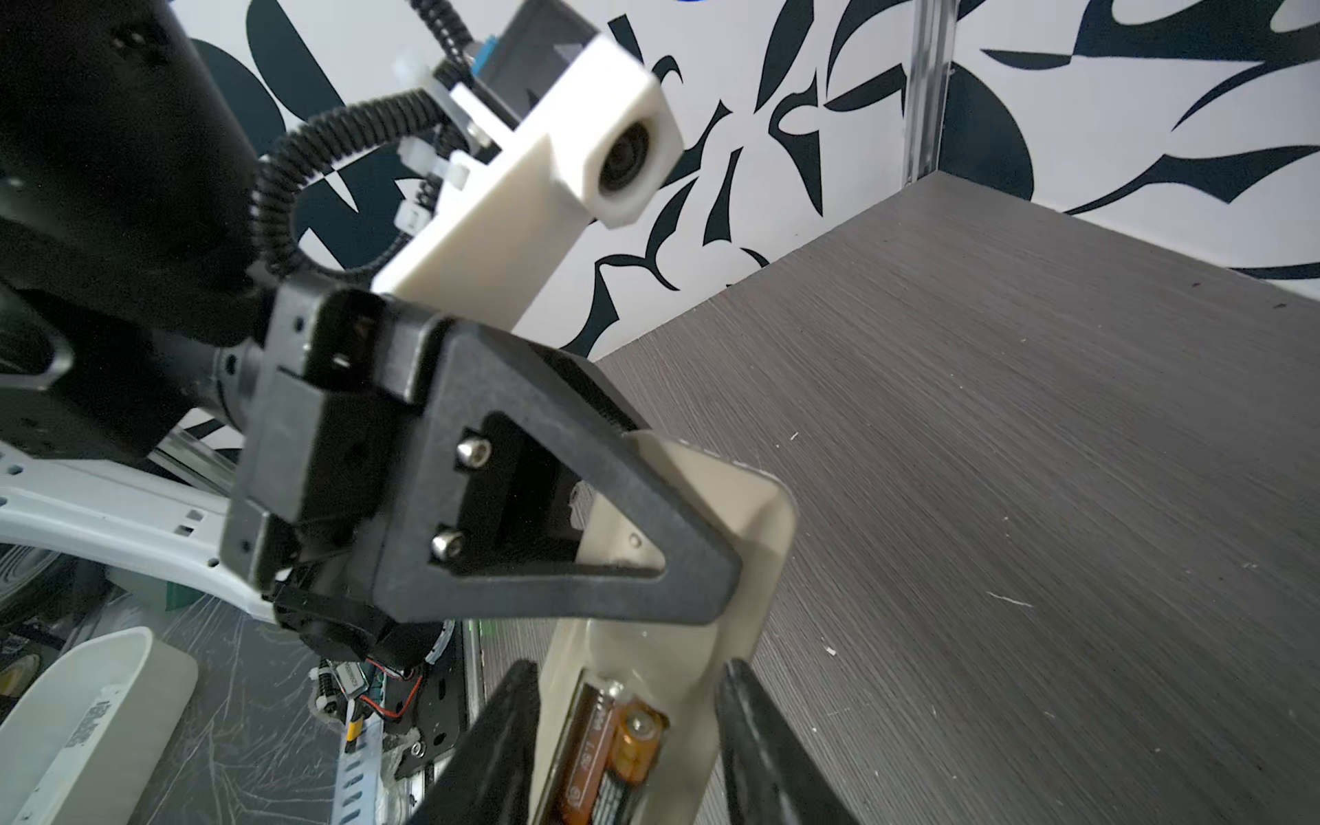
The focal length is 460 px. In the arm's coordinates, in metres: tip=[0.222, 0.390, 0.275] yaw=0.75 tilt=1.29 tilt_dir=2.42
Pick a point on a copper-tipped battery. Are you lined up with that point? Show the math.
Copper-tipped battery: pixel (640, 736)
Where the gripper would land, going straight down: (650, 708)
Gap right in the image ≈ -0.003 m
Gap up in the image ≈ -0.006 m
Image right, in the arm's axes = (cos(yaw), sin(yaw)) = (cos(0.75), sin(0.75)) = (0.732, 0.682)
Image up, in the arm's axes = (-sin(yaw), cos(yaw)) = (-0.682, 0.732)
Move = gap right × image right + gap up × image up = -0.003 × (0.732, 0.682) + (-0.006) × (-0.682, 0.732) = (0.002, -0.006) m
Goal = tip + move = (0.222, 0.390) + (0.002, -0.006) = (0.224, 0.384) m
Length of the move = √(0.002² + (-0.006)²) = 0.006 m
Lined up (within 0.02 m)? 0.006 < 0.02, so yes
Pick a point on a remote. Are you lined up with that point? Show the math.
Remote: pixel (743, 528)
Where the gripper would land, going straight down: (650, 708)
Gap right in the image ≈ 0.030 m
Gap up in the image ≈ 0.024 m
Image right, in the arm's axes = (cos(yaw), sin(yaw)) = (cos(0.75), sin(0.75)) = (0.732, 0.682)
Image up, in the arm's axes = (-sin(yaw), cos(yaw)) = (-0.682, 0.732)
Move = gap right × image right + gap up × image up = 0.030 × (0.732, 0.682) + 0.024 × (-0.682, 0.732) = (0.006, 0.038) m
Goal = tip + move = (0.222, 0.390) + (0.006, 0.038) = (0.228, 0.428) m
Length of the move = √(0.006² + 0.038²) = 0.038 m
Lined up (within 0.02 m)? 0.038 ≥ 0.02, so no
